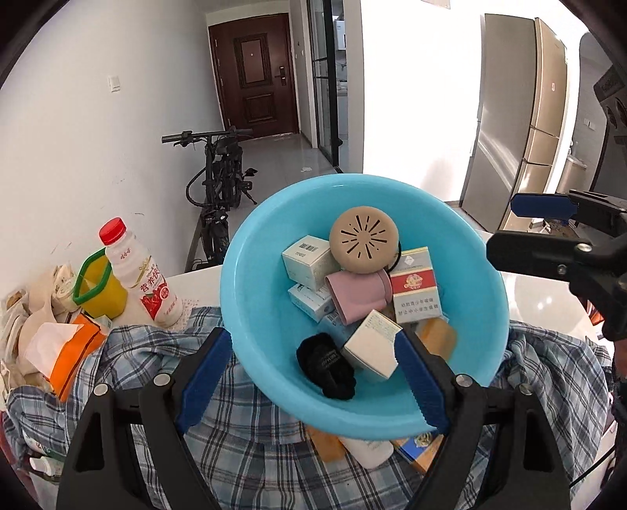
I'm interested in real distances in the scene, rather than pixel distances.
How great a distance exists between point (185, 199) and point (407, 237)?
5.753 ft

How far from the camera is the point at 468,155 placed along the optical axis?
4.864ft

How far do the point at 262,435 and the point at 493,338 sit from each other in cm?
27.1

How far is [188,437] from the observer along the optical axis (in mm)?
181

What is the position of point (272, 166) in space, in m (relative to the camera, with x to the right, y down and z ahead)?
(-0.483, -1.155, 2.649)

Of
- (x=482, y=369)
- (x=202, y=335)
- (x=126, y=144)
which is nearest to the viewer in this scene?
(x=482, y=369)

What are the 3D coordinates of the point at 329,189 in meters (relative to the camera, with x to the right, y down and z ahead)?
(0.021, -0.099, 0.304)

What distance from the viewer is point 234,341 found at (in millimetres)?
176

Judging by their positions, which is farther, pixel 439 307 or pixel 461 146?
pixel 461 146

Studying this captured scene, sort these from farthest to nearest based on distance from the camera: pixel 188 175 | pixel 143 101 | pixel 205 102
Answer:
1. pixel 205 102
2. pixel 188 175
3. pixel 143 101

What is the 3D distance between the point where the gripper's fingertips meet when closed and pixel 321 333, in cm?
15.6

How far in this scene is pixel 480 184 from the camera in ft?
4.84

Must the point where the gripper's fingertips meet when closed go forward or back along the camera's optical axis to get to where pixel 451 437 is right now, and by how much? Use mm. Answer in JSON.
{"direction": "back", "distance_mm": 84}

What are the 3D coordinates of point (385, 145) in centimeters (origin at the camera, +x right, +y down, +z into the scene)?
(47.0, -77.3, 137.3)

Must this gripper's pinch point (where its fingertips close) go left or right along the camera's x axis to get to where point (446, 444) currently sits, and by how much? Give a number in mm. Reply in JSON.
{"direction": "right", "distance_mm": 37}

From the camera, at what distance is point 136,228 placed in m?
0.91

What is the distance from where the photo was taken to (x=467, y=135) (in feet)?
4.43

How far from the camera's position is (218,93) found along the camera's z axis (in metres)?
2.86

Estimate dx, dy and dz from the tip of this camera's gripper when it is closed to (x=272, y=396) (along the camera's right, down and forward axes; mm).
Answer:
(-29, 60, 23)

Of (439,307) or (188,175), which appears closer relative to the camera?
(439,307)

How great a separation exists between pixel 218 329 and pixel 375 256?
202 millimetres

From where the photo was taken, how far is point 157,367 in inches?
8.96

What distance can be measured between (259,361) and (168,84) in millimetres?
2014

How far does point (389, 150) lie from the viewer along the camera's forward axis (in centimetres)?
140.7

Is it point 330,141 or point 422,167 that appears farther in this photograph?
point 330,141

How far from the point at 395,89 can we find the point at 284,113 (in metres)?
2.85

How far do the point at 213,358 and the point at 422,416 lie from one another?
156 mm
